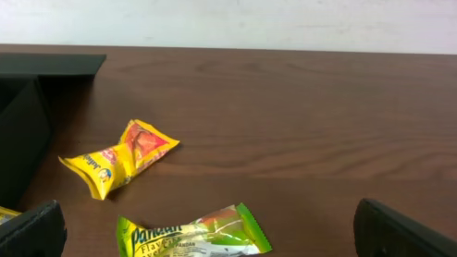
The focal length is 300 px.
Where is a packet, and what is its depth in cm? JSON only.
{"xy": [168, 251], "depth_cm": 23.2}
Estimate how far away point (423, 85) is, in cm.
50.5
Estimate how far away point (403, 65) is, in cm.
56.9
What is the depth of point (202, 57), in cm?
56.8
